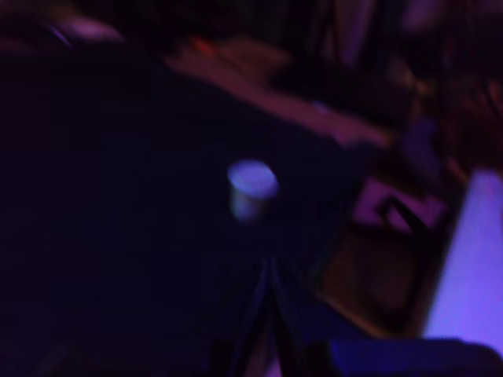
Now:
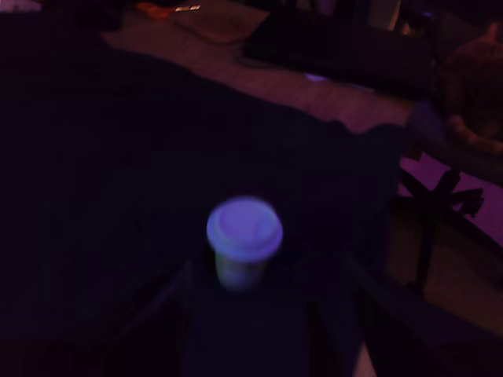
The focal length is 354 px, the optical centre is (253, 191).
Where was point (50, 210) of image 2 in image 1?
[131, 163]
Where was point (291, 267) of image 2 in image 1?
[280, 213]
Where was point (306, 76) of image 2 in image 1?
[314, 103]
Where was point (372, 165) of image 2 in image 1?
[349, 164]
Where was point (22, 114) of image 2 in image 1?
[111, 106]
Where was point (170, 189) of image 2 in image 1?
[207, 162]
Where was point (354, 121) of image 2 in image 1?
[344, 138]
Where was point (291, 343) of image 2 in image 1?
[273, 249]
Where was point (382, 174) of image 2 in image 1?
[354, 170]
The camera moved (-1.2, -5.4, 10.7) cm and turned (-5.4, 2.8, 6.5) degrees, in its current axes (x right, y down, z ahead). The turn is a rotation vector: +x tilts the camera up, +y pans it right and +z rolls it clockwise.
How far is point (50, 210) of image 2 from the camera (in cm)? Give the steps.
In image 1: (131, 163)
Lens distortion: small
Corrected for the turn = (131, 163) rotated by (5.4, -2.8, -6.5) degrees = (106, 144)
Parallax in y = 144 - 210 = -66 px
Pixels from centre = 144 - 191 = -47 px
Depth = (focal length · move down - pixels from centre · move ahead) / parallax = (354 · (-5.4) - (-47) · 10.7) / (-66) = (-1911.6 - (-502.9)) / (-66) = -1408.7 / (-66) = 21.3 cm
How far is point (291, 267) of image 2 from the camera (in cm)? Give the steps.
In image 1: (280, 213)
Lens distortion: small
Corrected for the turn = (280, 213) rotated by (5.4, -2.8, -6.5) degrees = (263, 177)
Parallax in y = 177 - 267 = -90 px
Pixels from centre = 177 - 191 = -14 px
Depth = (focal length · move down - pixels from centre · move ahead) / parallax = (354 · (-5.4) - (-14) · 10.7) / (-90) = (-1911.6 - (-149.8)) / (-90) = -1761.8 / (-90) = 19.6 cm
